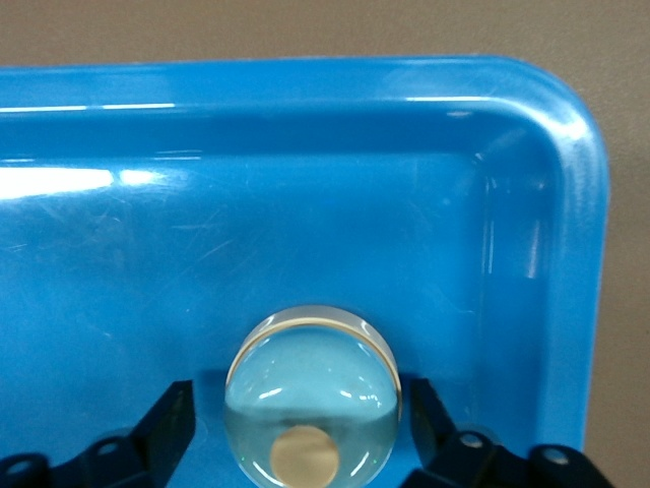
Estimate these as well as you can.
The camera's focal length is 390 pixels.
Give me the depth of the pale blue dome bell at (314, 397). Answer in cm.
I'd say 11.7 centimetres.
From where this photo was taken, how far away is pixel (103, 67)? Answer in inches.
About 4.1 inches from the camera.
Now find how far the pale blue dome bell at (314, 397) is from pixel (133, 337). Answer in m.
Straight line: 0.081 metres.
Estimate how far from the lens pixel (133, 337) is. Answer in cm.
Pixel (133, 337) sits about 15.3 centimetres away.
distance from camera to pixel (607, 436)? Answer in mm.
153 millimetres, roughly.
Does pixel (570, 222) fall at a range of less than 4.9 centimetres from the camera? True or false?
False
